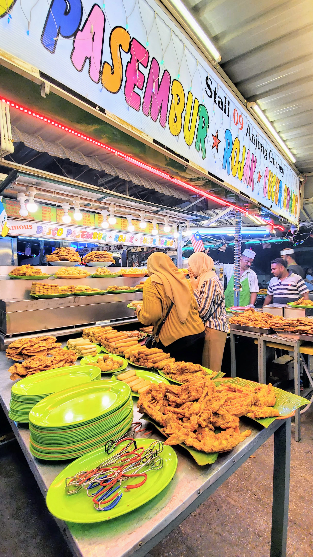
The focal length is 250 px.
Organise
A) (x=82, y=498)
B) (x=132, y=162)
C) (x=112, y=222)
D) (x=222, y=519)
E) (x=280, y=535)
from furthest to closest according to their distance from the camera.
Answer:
1. (x=112, y=222)
2. (x=132, y=162)
3. (x=222, y=519)
4. (x=280, y=535)
5. (x=82, y=498)

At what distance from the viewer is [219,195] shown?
4463mm

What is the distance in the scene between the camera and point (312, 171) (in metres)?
6.88

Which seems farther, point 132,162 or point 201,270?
point 201,270

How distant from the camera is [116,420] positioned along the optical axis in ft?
3.94

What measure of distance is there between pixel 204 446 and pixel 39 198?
6.22 meters

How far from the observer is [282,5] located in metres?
2.49

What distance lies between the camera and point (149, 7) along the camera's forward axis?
2.30 meters

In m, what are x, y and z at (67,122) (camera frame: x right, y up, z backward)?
(-0.78, 1.36, -2.22)

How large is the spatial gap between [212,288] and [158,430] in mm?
2465

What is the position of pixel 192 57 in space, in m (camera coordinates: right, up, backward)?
(0.40, 2.43, -2.81)

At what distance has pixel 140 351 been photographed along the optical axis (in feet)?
7.39

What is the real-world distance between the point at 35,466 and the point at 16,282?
267cm

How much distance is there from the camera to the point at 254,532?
1999mm

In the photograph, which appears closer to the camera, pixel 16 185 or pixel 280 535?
pixel 280 535

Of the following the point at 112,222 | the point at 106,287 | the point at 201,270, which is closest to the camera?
the point at 201,270

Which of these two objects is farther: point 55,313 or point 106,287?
point 106,287

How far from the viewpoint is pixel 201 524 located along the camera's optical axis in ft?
6.84

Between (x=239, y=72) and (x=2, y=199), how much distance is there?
189 inches

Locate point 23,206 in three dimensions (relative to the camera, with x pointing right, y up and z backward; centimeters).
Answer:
(-266, 143, -505)

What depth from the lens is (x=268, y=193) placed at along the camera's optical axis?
5127mm

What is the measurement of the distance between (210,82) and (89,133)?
178 centimetres

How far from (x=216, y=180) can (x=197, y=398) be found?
2961mm
